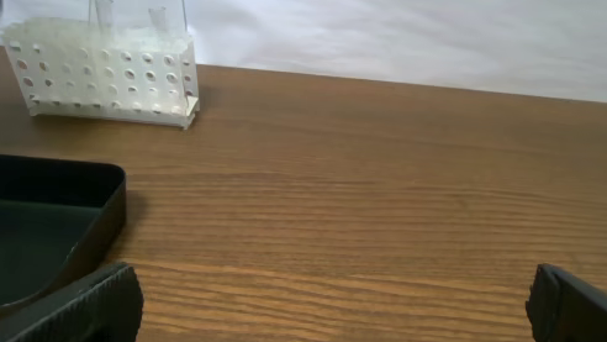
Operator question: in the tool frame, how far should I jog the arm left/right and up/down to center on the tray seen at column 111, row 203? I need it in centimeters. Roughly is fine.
The alignment correction needed for the tray seen at column 111, row 203 in the gripper frame is 17 centimeters to the left and 9 centimeters down.
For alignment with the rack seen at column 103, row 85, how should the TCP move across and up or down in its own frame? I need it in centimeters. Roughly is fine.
Go 26 centimeters to the left and 6 centimeters down.
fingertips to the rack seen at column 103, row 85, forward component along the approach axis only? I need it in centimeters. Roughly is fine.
34 centimeters or so.
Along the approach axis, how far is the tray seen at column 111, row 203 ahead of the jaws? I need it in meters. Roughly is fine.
It's 0.17 meters.
